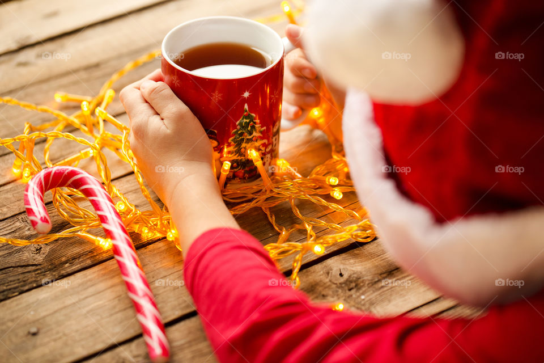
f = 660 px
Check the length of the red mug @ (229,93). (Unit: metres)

0.112

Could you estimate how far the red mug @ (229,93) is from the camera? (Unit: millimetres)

428

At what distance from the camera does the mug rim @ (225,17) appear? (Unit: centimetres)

47.4

